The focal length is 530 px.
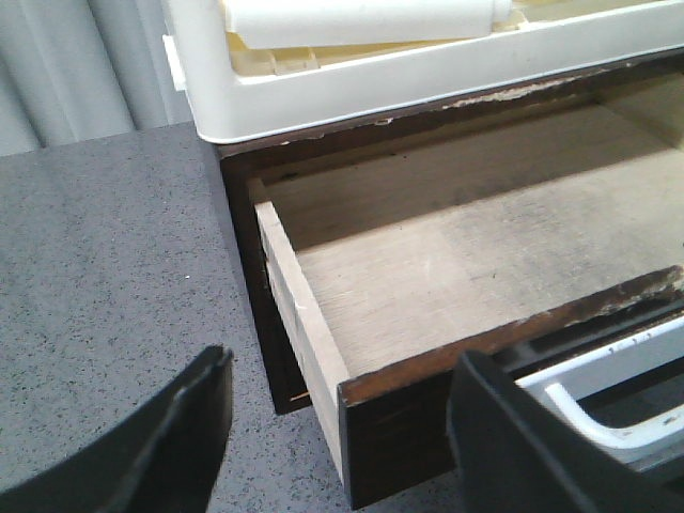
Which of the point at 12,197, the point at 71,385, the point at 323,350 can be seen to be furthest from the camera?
the point at 12,197

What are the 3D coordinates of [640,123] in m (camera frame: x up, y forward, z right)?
(0.086, 0.409, 0.229)

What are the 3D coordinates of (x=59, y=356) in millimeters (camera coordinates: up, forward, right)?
(-98, 428, -228)

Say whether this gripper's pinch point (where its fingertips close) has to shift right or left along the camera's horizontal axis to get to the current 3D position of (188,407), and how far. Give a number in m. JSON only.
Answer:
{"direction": "left", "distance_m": 0.024}

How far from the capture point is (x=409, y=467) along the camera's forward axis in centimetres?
20.3

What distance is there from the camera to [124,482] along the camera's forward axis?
65 mm

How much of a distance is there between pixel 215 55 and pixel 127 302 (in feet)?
1.02

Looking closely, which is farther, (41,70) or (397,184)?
(41,70)

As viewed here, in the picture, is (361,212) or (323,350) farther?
(361,212)

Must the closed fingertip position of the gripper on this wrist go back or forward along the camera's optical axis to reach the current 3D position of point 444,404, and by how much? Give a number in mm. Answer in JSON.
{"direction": "forward", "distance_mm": 67}

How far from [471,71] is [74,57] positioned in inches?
22.24

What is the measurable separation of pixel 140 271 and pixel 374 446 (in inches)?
14.98

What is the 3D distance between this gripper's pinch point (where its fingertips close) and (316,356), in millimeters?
81

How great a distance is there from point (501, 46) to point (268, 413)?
280 mm

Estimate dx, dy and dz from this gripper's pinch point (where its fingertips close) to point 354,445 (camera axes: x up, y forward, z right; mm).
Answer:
(-37, 61, 4)

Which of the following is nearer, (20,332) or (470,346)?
(470,346)

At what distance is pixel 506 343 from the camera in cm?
17.8

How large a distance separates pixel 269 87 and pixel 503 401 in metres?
0.19

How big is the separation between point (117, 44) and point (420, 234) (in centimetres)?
54.1

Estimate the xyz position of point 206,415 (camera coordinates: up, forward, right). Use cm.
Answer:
(-3.2, 9.4, -2.4)

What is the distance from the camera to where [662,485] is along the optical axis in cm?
32.3

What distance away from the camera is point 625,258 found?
30.0cm

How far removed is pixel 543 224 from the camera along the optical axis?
1.069 ft

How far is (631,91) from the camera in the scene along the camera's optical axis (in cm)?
41.3

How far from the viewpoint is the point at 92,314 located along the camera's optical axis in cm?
46.2

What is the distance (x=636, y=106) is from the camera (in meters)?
0.41

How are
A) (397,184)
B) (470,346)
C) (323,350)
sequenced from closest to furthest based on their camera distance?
(470,346) < (323,350) < (397,184)
